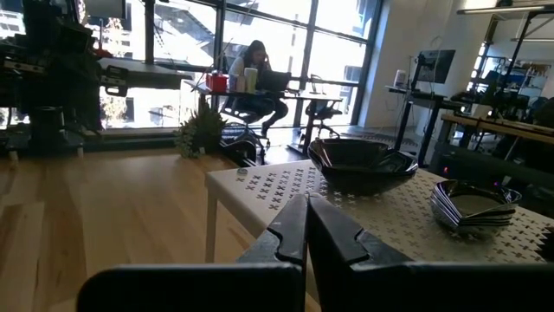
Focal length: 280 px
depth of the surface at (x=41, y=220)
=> It's about 38 cm away.
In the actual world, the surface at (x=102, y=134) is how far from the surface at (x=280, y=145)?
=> approx 334 cm
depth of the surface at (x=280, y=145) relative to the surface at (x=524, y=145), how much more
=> About 158 cm further away.
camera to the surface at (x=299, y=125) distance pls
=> Depth: 461 cm.
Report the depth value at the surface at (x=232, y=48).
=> I'd estimate 367 cm.
